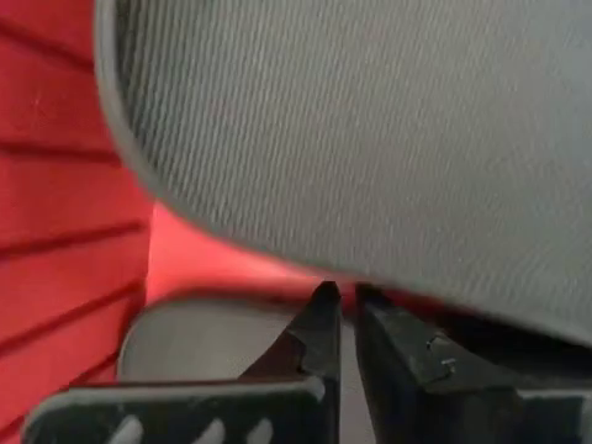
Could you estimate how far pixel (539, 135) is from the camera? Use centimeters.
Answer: That's 11.5 centimeters.
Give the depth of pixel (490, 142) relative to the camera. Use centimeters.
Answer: Maybe 11.4 centimeters.
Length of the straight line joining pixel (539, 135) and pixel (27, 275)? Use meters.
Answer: I get 0.166 meters.
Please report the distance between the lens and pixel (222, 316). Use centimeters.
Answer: About 18.1 centimeters.
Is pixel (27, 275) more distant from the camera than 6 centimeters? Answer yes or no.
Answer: Yes
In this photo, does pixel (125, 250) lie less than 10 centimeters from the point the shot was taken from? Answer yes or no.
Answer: No
